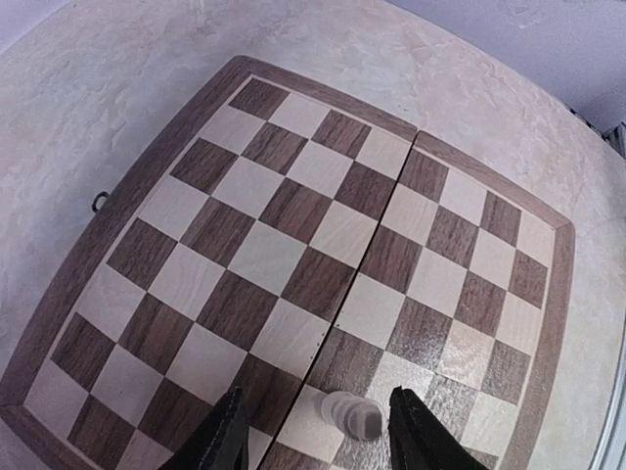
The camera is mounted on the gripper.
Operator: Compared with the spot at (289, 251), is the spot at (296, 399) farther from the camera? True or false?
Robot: false
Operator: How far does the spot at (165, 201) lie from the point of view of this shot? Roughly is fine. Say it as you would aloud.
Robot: eighteen centimetres
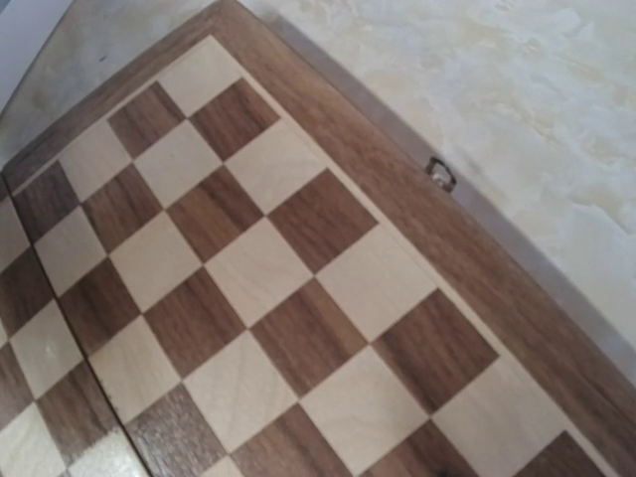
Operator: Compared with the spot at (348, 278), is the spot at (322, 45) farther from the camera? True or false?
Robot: true
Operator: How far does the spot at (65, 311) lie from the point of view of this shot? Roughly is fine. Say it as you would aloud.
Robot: nineteen centimetres
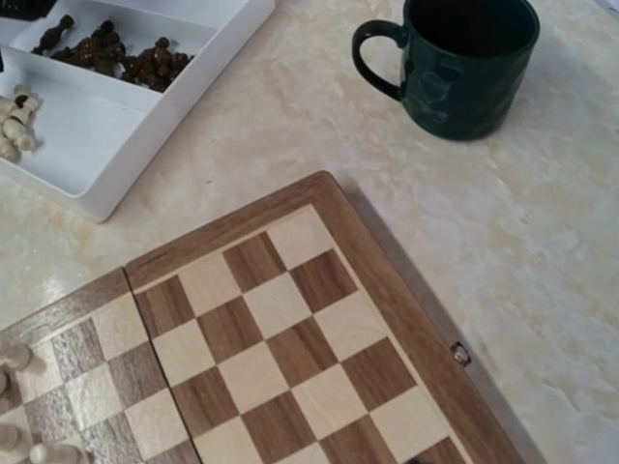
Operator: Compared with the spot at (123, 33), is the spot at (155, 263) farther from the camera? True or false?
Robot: false
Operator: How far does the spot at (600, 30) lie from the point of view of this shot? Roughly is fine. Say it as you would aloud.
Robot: forty centimetres
